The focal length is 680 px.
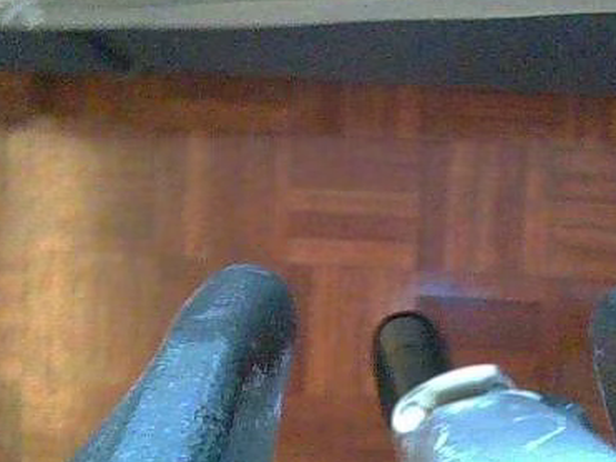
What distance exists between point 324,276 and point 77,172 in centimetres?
26.1

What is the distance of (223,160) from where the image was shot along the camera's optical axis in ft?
2.186

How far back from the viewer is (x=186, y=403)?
0.211 ft

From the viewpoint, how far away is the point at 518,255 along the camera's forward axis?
631mm

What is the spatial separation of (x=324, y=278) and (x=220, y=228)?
11.3cm

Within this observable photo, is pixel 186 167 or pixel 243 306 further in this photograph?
pixel 186 167

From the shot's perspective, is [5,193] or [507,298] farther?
[5,193]

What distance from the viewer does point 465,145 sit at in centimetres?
64.2

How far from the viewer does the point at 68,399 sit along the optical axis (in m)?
0.670

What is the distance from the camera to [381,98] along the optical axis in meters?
0.652

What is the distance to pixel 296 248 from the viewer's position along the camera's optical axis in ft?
2.158

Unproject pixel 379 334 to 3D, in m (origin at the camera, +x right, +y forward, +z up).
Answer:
(0.070, 0.631, -0.101)

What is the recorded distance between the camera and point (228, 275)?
0.310 ft

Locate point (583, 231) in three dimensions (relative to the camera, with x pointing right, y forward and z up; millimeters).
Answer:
(272, 624, 0)

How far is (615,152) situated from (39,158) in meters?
0.564

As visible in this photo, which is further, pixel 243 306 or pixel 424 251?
pixel 424 251

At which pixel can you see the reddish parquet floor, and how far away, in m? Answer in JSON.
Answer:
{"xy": [63, 236], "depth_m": 0.679}

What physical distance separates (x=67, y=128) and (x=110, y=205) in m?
0.085
